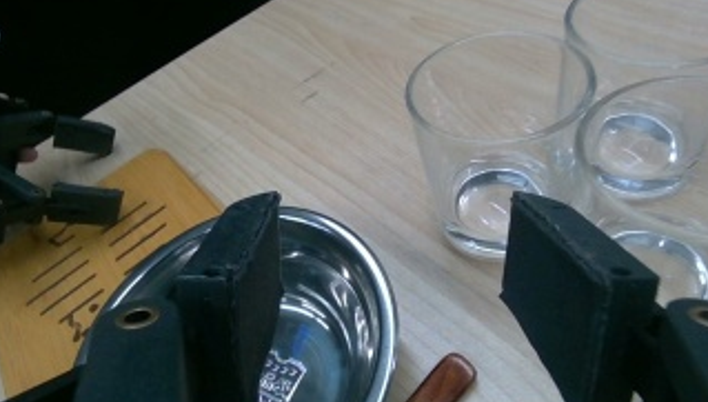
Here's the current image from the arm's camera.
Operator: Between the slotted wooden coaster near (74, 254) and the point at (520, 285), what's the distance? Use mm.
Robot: My estimate is 289 millimeters.
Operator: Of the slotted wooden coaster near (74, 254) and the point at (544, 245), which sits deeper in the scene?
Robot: My answer is the slotted wooden coaster near (74, 254).
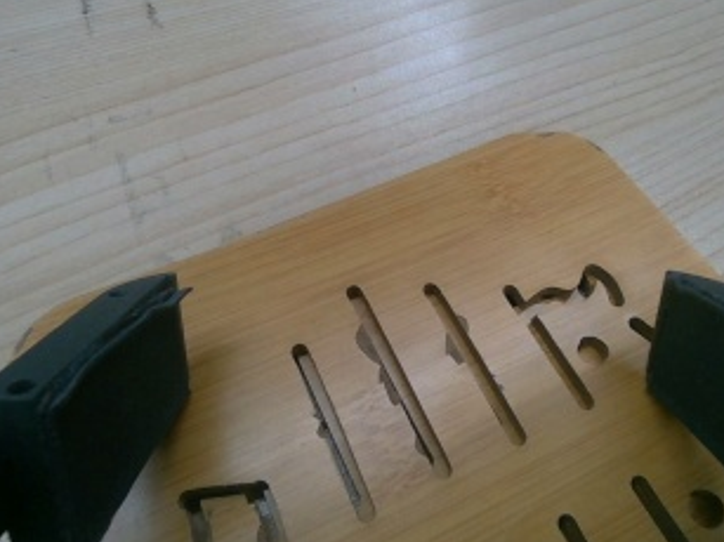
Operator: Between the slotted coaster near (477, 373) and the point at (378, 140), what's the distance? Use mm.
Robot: My estimate is 72 millimeters.
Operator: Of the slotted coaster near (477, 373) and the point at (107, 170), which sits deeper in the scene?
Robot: My answer is the point at (107, 170).
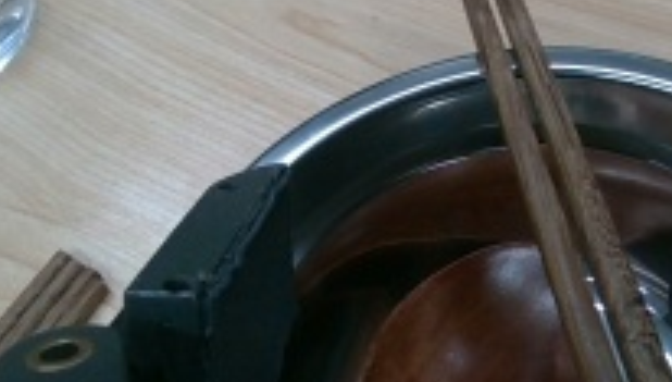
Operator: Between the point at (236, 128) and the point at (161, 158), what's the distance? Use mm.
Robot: My estimate is 23 millimeters.
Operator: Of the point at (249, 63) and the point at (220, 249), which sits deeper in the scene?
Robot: My answer is the point at (249, 63).
